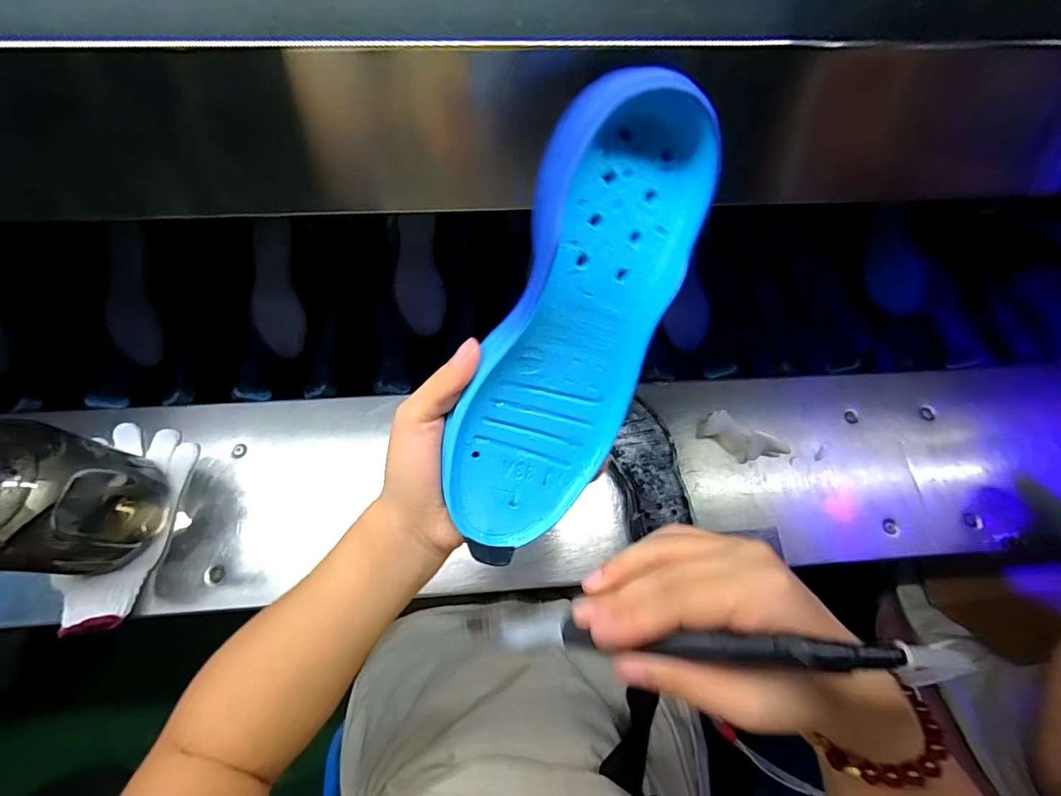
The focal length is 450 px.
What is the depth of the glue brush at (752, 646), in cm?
18.9
